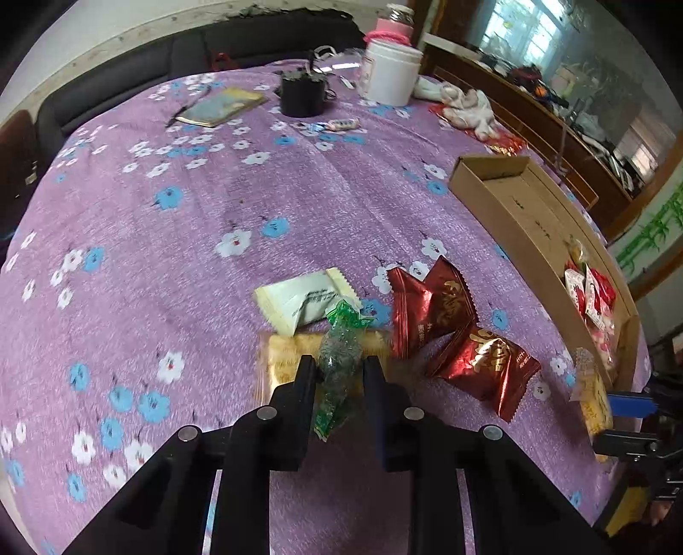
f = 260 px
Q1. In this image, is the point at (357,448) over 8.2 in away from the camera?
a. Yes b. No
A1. b

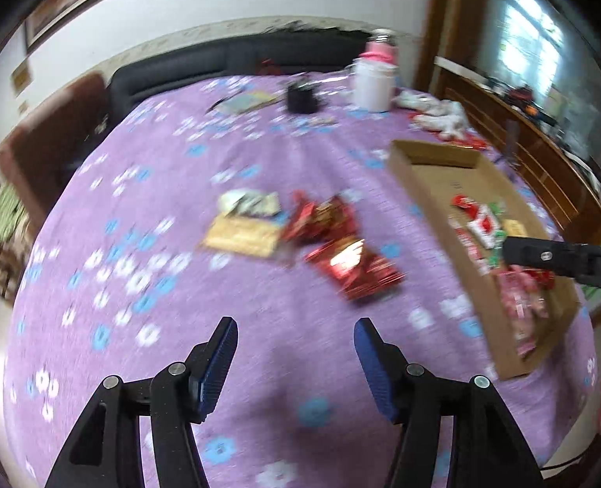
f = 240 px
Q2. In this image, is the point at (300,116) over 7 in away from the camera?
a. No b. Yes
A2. b

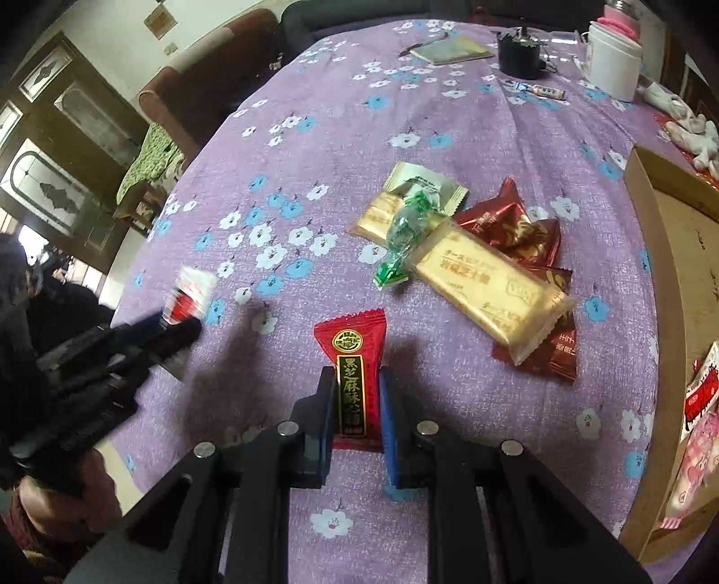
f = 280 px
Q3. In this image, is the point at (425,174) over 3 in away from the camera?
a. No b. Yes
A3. b

